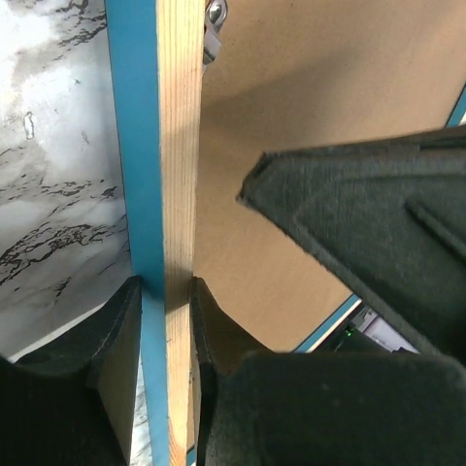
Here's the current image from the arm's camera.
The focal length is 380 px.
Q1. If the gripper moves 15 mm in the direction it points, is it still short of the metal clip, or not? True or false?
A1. True

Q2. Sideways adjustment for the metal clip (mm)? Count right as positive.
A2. 16

